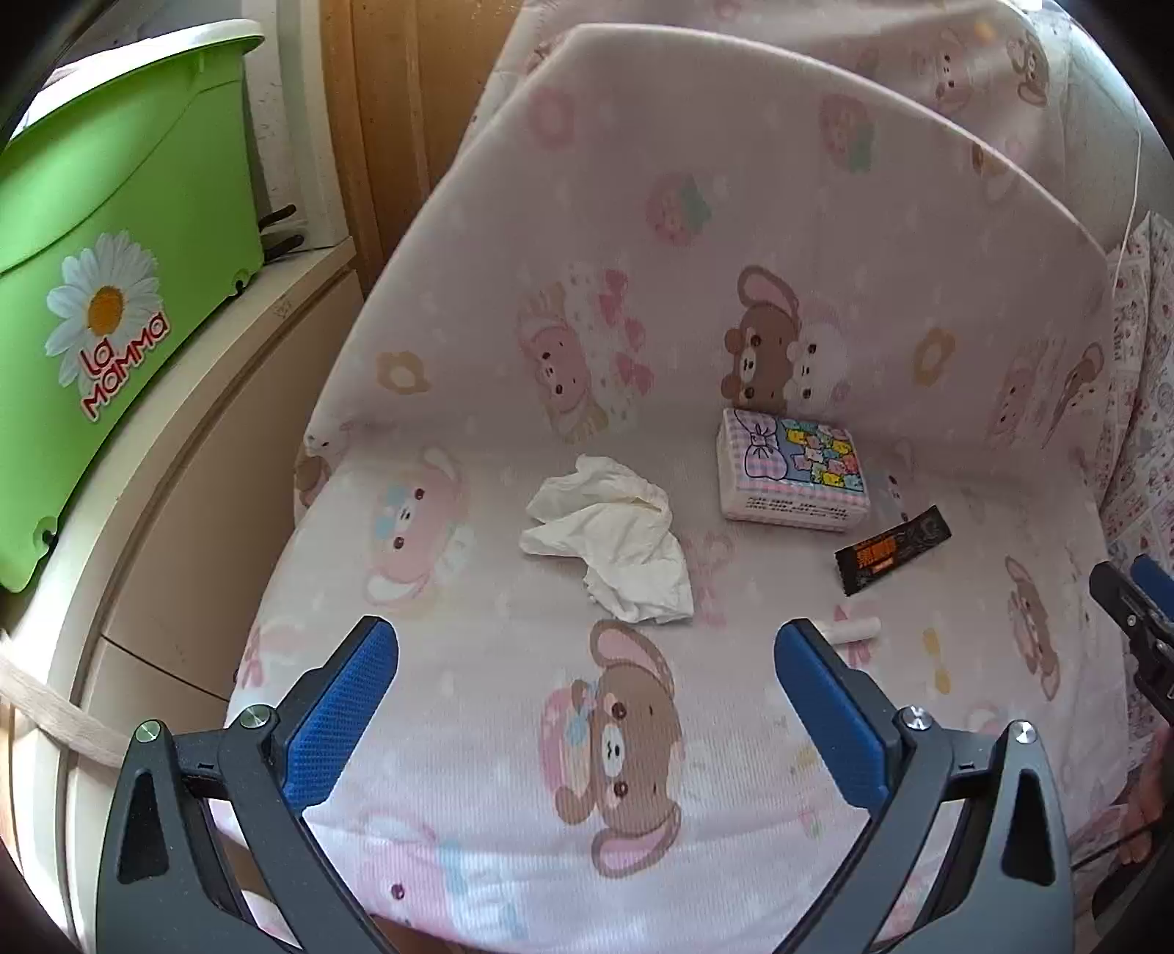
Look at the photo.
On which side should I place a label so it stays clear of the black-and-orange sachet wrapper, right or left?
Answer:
Left
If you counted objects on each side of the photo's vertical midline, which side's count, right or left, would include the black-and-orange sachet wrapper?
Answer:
Right
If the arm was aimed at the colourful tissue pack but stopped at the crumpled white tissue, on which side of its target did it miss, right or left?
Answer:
Left
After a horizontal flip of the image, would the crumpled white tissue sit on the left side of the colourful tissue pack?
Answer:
No
